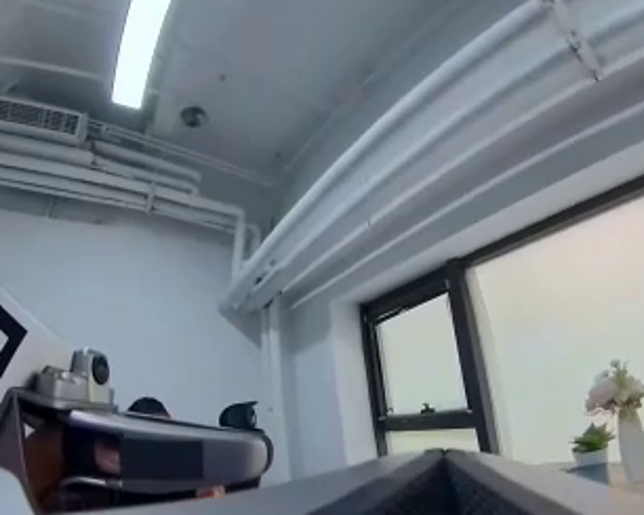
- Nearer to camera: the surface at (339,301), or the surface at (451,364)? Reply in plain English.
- The surface at (451,364) is closest.
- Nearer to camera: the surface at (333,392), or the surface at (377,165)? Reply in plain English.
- The surface at (377,165) is closest.
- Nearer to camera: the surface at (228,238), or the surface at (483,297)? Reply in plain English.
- The surface at (483,297) is closest.
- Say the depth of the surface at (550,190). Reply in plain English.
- Approximately 105 centimeters.
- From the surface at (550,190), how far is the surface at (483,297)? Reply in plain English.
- 75 centimeters
